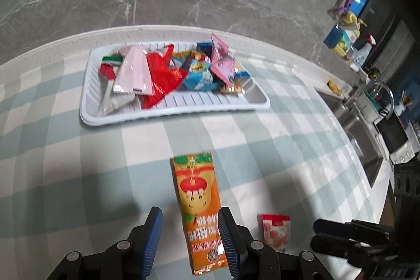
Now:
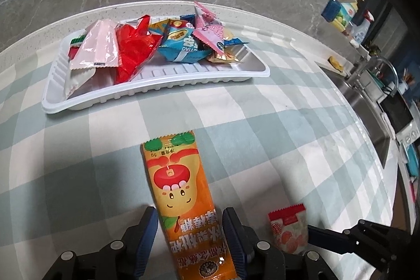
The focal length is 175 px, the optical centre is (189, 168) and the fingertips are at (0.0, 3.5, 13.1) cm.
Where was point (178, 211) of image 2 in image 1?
[196, 210]
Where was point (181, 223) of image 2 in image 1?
[198, 219]
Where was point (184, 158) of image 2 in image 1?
[203, 172]
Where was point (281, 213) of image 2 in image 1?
[271, 217]
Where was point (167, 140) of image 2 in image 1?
[191, 158]
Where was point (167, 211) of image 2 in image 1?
[188, 209]
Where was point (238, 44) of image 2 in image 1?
[246, 76]
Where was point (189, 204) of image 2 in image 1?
[204, 206]
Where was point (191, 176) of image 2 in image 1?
[207, 186]
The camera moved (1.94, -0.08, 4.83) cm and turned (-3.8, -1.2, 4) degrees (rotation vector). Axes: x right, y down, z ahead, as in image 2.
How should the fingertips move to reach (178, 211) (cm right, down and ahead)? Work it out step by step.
In image 1: (196, 210)
Lens distortion: small
Corrected for the turn = (196, 210) rotated by (3.8, 1.2, -4) degrees = (202, 197)
Parallax in x = 202 - 178 = 24 px
Pixels from centre = 202 - 189 = 13 px
Depth = (focal length × move right - pixels from centre × move ahead) / parallax = (175 × 1.94 - 13 × 4.83) / 24 = (339.5 - 62.79) / 24 = 276.71 / 24 = 11.5 cm
Right of the camera = (x - centre x) × depth / focal length = (178 - 189) × 11.5 / 175 = -0.7 cm
Down from the camera = (y - centre y) × depth / focal length = (211 - 168) × 11.5 / 175 = 2.8 cm
From the fingertips = (right, down, depth) - fingertips = (-0.7, 2.8, 11.5) - (0.0, 3.5, 13.1) = (-0.7, -0.7, -1.6) cm
Between the fingers? yes
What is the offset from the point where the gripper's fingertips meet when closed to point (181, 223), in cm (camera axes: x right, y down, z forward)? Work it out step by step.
In image 1: (198, 219)
Lens distortion: small
Corrected for the turn = (198, 219) rotated by (3.8, 1.2, -4) degrees = (205, 206)
Parallax in x = 205 - 181 = 24 px
Pixels from centre = 205 - 189 = 16 px
Depth = (focal length × move right - pixels from centre × move ahead) / parallax = (175 × 1.94 - 16 × 4.83) / 24 = (339.5 - 77.28) / 24 = 262.22 / 24 = 10.9 cm
Right of the camera = (x - centre x) × depth / focal length = (181 - 189) × 10.9 / 175 = -0.5 cm
Down from the camera = (y - centre y) × depth / focal length = (223 - 168) × 10.9 / 175 = 3.4 cm
From the fingertips = (right, down, depth) - fingertips = (-0.5, 3.4, 10.9) - (0.0, 3.5, 13.1) = (-0.5, -0.1, -2.2) cm
Between the fingers? yes
